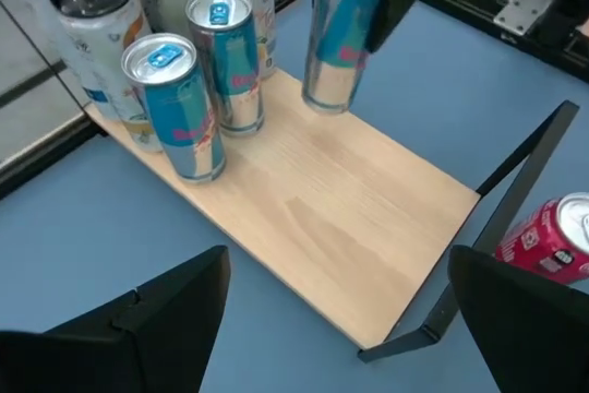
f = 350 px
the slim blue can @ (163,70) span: 137 millimetres
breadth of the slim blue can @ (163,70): 48 millimetres
